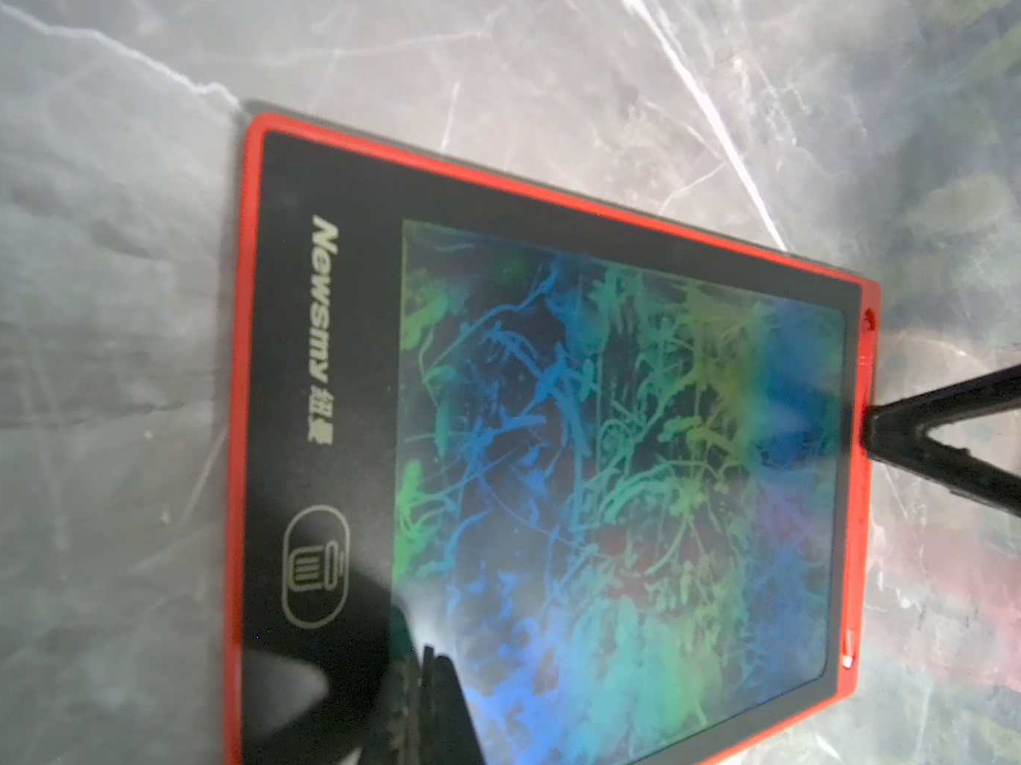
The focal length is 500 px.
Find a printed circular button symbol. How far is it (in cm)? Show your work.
Position in the image: (316, 534)
Edges: (314, 628), (317, 505)
Size in pixels = √((317 − 314)² + (628 − 505)²) = 123 px
Actual size ≈ 2.0 cm
Distance from the camera = focal length × actual size ÷ size in pixels = 500 × 2.0 ÷ 123 = 8.1 cm
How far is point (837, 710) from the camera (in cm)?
17.8
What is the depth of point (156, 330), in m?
0.08
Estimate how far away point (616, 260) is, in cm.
11.8
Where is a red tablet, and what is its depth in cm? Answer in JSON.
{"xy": [549, 405], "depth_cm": 10.9}
